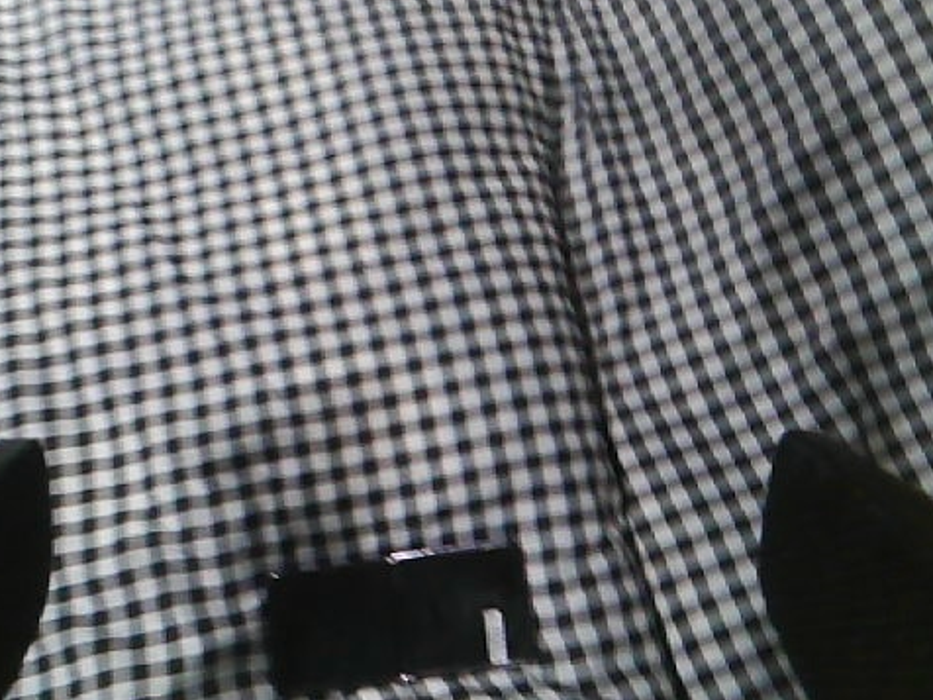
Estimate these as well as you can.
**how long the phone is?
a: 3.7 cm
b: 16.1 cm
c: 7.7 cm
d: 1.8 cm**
b

